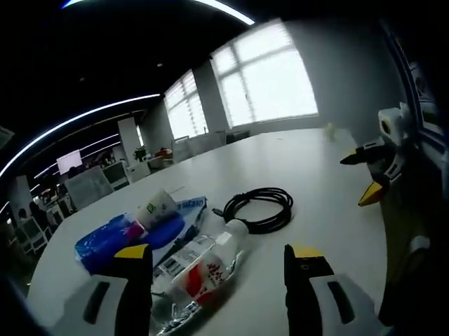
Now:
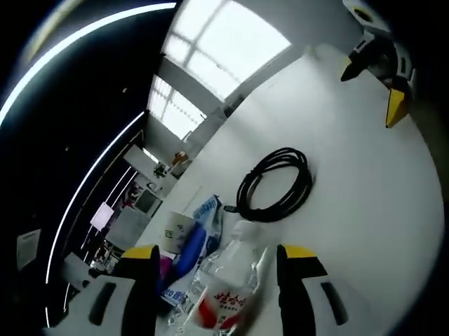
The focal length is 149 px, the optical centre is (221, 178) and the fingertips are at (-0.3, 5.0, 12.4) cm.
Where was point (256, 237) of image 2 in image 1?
[242, 236]
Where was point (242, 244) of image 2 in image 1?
[233, 236]
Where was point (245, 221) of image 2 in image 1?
[238, 221]
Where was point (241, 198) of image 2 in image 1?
[228, 209]
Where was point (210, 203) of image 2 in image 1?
[197, 201]
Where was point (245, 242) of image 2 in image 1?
[234, 236]
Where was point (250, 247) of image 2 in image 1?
[237, 241]
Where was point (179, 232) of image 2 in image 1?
[160, 212]
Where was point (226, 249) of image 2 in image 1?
[222, 235]
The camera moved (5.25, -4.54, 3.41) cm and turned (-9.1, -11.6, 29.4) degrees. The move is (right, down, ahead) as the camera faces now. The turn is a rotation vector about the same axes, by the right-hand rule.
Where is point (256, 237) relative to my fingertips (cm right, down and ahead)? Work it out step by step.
Same point in image 1: (242, 236)
Lens distortion: small
Without the rotation = (242, 236) rotated by (9.1, 11.6, -29.4) degrees = (292, 188)
Shift in y = 188 - 237 = -49 px
Pixels from centre = 188 - 178 = 10 px
Depth = (focal length × move down - pixels from centre × move ahead) / shift = (149 × (-4.54) - 10 × 3.41) / (-49) = (-676.46 - 34.1) / (-49) = -710.56 / (-49) = 14.5 cm
Right of the camera ≈ 3.7 cm
Down from the camera ≈ 6.3 cm
Offset = (right, down, depth) - fingertips = (3.7, 6.3, 14.5) - (-0.3, 5.0, 12.4) = (4.0, 1.3, 2.1) cm
Is that point where the fingertips would close? no
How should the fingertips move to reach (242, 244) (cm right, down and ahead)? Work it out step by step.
Same point in image 1: (233, 236)
Lens distortion: small
Without the rotation = (233, 236) rotated by (9.1, 11.6, -29.4) degrees = (284, 192)
Shift in y = 192 - 244 = -52 px
Pixels from centre = 192 - 178 = 14 px
Depth = (focal length × move down - pixels from centre × move ahead) / shift = (149 × (-4.54) - 14 × 3.41) / (-52) = (-676.46 - 47.74) / (-52) = -724.2 / (-52) = 13.9 cm
Right of the camera ≈ 2.1 cm
Down from the camera ≈ 6.7 cm
Offset = (right, down, depth) - fingertips = (2.1, 6.7, 13.9) - (-0.3, 5.0, 12.4) = (2.4, 1.7, 1.5) cm
Is that point where the fingertips would close? maybe
